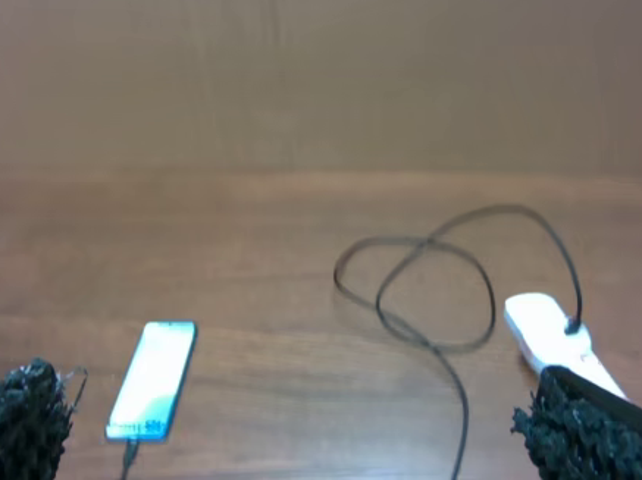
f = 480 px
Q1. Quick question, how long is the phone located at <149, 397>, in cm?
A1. 15.7 centimetres

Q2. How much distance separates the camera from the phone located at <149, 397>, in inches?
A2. 23.0 inches

